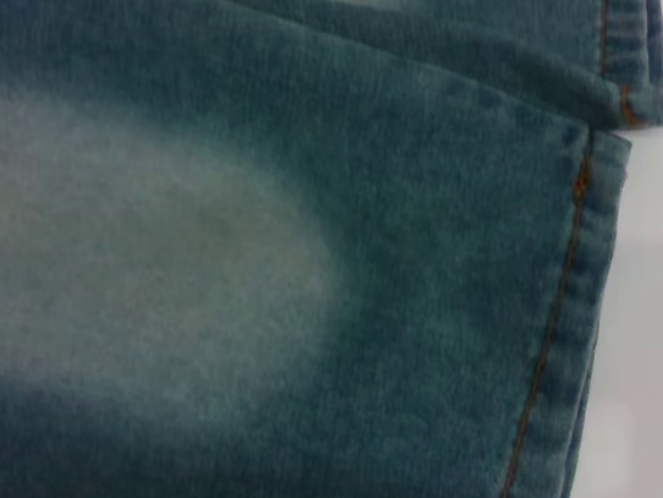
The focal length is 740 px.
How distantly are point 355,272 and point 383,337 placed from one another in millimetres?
24

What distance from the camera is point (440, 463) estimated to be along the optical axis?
0.736 ft

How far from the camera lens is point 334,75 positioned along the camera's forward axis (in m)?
0.257

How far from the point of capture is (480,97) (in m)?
0.259

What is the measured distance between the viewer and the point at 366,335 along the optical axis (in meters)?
0.239

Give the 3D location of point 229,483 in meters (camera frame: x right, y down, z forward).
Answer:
(-0.030, 0.069, 0.220)

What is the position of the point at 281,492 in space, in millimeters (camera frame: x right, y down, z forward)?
(-14, 72, 220)

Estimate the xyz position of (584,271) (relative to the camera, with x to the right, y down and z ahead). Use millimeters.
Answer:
(84, 7, 245)

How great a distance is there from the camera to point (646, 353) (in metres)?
0.239

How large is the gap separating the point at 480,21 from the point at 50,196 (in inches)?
6.47

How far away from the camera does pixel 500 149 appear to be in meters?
0.257

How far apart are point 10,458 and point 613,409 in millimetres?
182

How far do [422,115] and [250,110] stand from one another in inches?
2.36

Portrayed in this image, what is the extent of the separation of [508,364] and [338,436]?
0.059m

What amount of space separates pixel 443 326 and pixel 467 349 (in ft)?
0.035

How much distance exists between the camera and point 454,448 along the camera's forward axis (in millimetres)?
226

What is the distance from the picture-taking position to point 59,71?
260 millimetres

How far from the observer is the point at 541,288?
24.4cm
